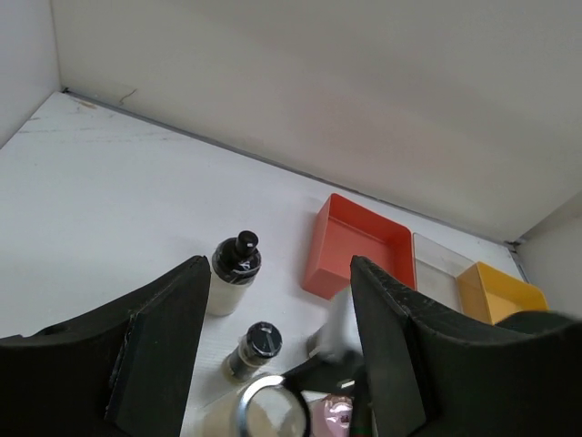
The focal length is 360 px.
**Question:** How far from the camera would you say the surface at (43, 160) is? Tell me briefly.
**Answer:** About 0.530 metres from the camera.

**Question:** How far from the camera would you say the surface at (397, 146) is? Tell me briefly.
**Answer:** About 0.752 metres from the camera.

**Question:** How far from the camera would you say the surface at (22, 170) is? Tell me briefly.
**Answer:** About 0.505 metres from the camera.

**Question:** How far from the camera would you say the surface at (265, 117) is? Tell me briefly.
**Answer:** About 0.702 metres from the camera.

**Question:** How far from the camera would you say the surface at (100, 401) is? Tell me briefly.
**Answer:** About 0.067 metres from the camera.

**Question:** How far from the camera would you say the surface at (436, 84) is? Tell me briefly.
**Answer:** About 0.651 metres from the camera.

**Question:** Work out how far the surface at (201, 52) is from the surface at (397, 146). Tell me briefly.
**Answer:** Approximately 0.426 metres.

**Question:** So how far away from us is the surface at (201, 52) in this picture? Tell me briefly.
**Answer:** About 0.607 metres from the camera.

